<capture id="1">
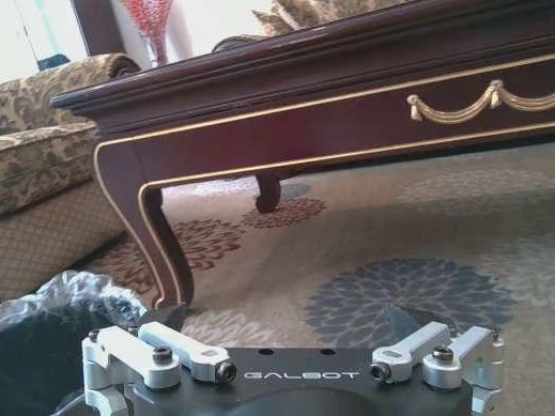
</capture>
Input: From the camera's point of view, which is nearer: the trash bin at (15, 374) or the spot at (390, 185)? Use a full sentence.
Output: For the trash bin at (15, 374) versus the spot at (390, 185), closer to the camera is the trash bin at (15, 374).
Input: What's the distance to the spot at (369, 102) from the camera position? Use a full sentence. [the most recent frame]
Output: The distance between the lens and the spot at (369, 102) is 0.64 m.
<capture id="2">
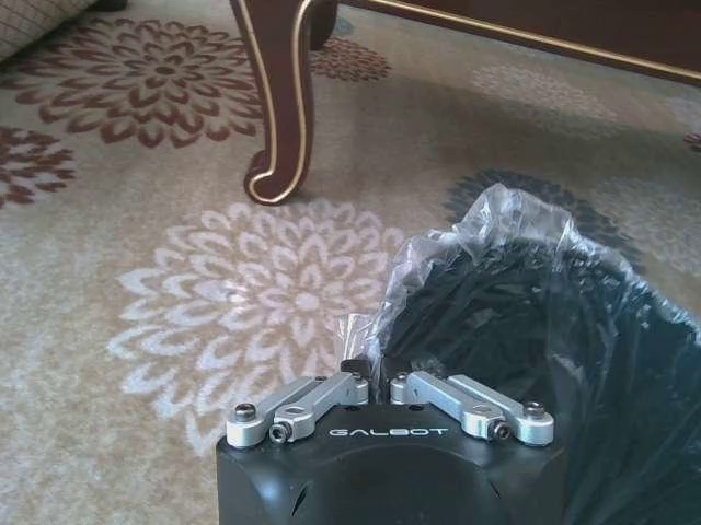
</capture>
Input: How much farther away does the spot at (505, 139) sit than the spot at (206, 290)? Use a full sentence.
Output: Relative to the camera, the spot at (505, 139) is deeper than the spot at (206, 290) by 0.47 m.
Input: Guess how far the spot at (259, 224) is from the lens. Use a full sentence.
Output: From the look of it, the spot at (259, 224) is 0.64 m from the camera.
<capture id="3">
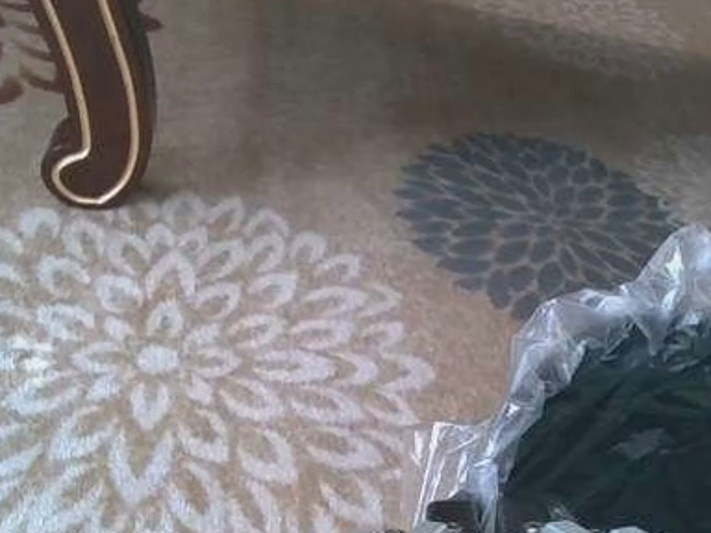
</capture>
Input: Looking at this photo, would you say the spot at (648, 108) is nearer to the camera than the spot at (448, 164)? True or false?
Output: False
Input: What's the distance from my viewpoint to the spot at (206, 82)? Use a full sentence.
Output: The photo places the spot at (206, 82) at a depth of 0.93 m.
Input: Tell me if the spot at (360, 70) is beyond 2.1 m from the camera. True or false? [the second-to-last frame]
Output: False
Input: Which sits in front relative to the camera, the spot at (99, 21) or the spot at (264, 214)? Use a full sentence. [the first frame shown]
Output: Looking at the spot at (99, 21) and the spot at (264, 214), the camera sits closer to the spot at (264, 214).
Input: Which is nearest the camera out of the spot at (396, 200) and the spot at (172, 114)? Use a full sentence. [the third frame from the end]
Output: Between the spot at (396, 200) and the spot at (172, 114), the one closer to the camera is the spot at (172, 114).
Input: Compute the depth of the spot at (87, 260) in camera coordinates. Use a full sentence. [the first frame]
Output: Relative to the camera, the spot at (87, 260) sits at a depth of 1.40 m.
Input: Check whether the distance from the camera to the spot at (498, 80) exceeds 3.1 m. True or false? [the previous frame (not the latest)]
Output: False
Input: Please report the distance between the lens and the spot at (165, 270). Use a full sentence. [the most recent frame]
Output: The depth at the spot at (165, 270) is 0.68 m.
